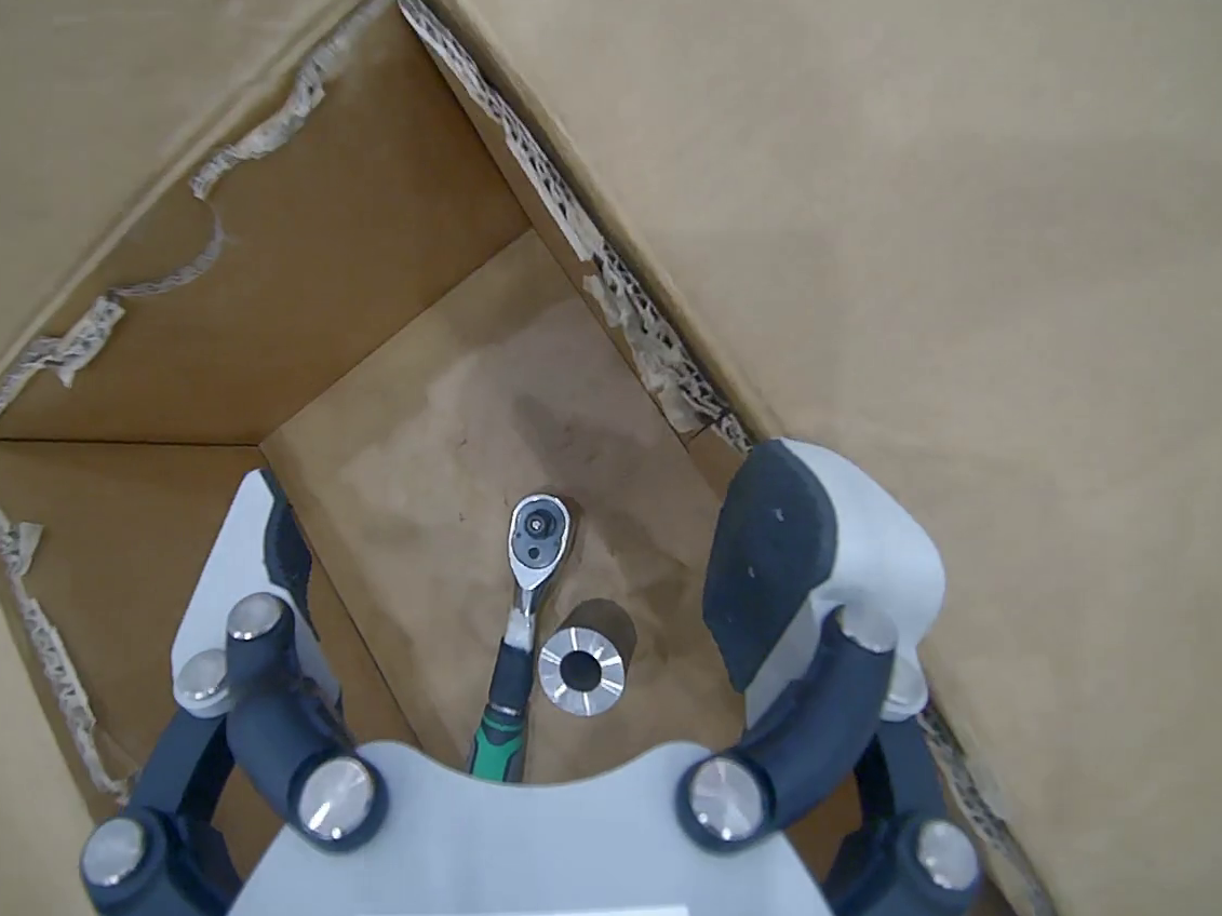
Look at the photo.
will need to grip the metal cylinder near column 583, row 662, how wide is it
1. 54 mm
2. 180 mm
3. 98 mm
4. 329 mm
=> 1
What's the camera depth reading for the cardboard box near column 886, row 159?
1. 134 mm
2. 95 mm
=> 2
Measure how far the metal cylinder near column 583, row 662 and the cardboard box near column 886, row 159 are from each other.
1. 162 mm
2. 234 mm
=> 2
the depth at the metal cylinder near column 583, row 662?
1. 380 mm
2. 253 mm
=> 2
